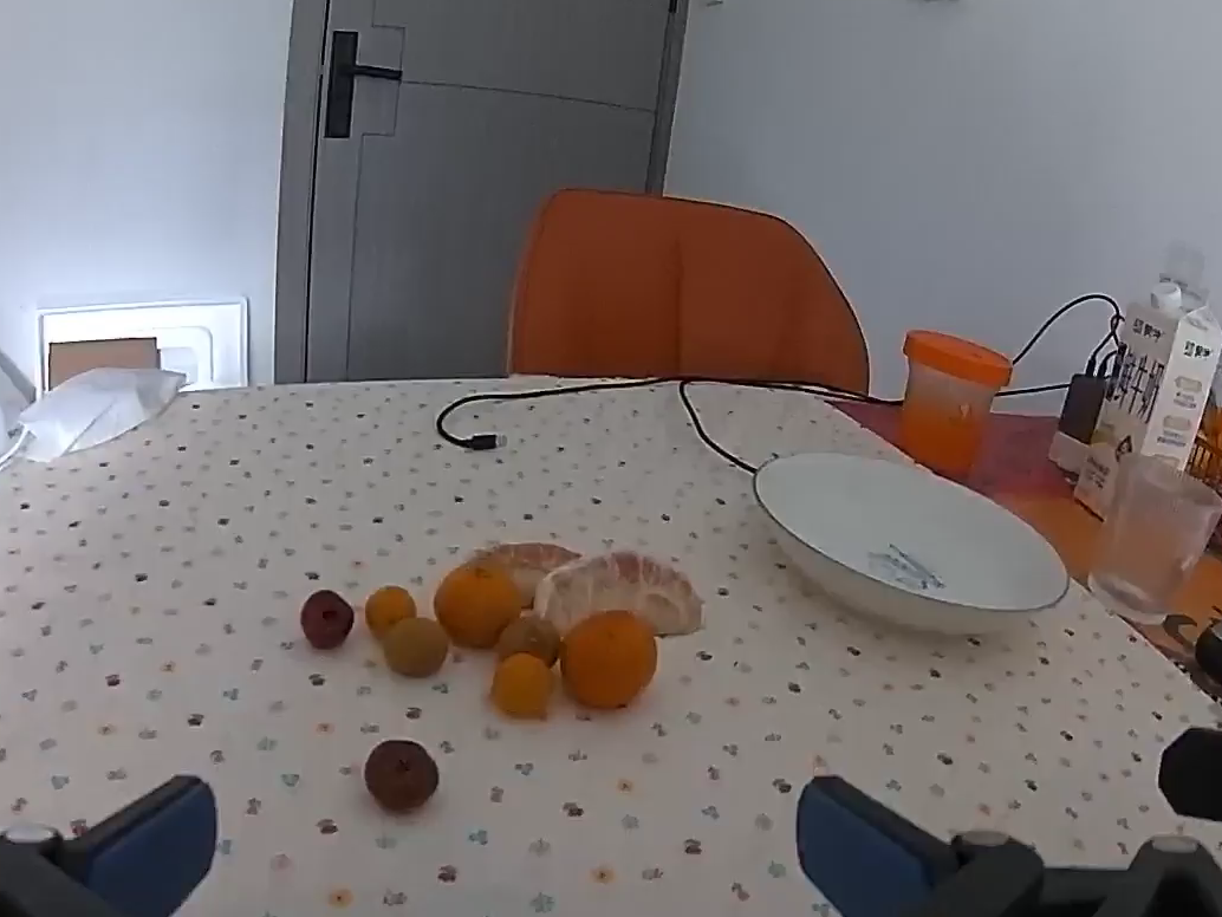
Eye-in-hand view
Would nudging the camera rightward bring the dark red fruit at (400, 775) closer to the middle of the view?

no

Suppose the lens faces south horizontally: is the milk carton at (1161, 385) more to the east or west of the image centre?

west

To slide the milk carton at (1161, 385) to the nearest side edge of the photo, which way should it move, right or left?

right

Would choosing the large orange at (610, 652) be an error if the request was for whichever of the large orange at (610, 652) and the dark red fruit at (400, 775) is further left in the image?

yes

